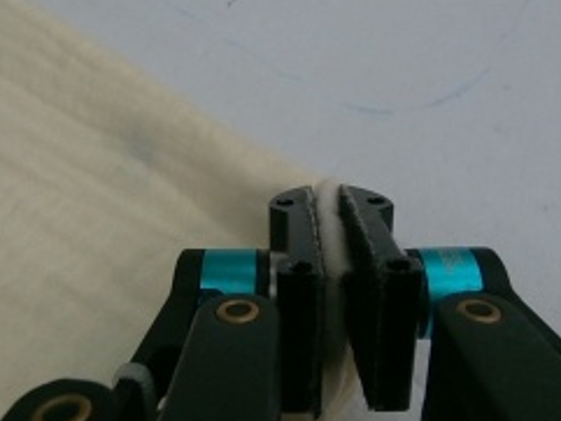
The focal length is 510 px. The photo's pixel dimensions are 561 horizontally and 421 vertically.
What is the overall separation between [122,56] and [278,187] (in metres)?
0.070

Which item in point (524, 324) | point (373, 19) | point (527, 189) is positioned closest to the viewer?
point (524, 324)

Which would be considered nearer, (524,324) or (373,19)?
(524,324)

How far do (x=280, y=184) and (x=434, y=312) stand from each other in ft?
0.155

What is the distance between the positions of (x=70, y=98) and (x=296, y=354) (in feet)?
0.325

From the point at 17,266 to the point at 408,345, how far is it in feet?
0.291

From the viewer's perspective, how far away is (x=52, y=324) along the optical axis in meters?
0.110

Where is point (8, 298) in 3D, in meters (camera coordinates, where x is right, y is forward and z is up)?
(-0.061, 0.112, -0.020)

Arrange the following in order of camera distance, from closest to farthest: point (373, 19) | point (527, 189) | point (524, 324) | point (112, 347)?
point (524, 324)
point (112, 347)
point (527, 189)
point (373, 19)

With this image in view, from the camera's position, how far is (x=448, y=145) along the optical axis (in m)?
0.137

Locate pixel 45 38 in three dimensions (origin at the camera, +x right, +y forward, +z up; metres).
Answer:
(-0.069, 0.147, 0.050)

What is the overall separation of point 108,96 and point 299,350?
9.2cm

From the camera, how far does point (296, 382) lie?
0.078 meters

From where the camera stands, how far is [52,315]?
11.1cm

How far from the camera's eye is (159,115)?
11.8cm

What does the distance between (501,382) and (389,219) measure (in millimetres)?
43

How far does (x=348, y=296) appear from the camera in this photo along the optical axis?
92 millimetres

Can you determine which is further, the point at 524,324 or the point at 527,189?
the point at 527,189

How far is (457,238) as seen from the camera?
0.409ft

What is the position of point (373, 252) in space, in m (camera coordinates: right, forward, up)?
(0.015, 0.080, -0.007)

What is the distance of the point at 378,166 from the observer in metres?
0.133

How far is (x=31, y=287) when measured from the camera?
11.3cm

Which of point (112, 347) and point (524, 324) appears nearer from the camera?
point (524, 324)
